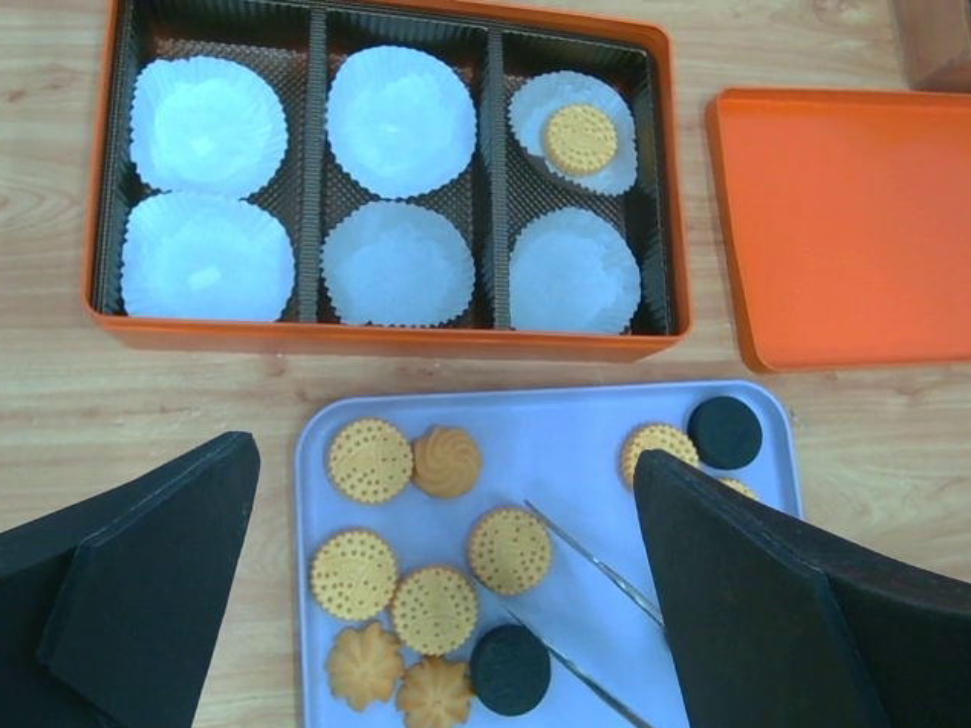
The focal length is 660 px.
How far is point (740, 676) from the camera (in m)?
0.10
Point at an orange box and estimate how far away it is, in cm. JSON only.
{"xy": [503, 45], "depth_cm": 39.9}
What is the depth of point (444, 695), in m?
0.35
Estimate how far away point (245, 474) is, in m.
0.14
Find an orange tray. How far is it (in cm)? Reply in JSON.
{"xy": [899, 195], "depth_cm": 48.1}
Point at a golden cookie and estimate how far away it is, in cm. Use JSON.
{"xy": [355, 565], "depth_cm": 35.6}
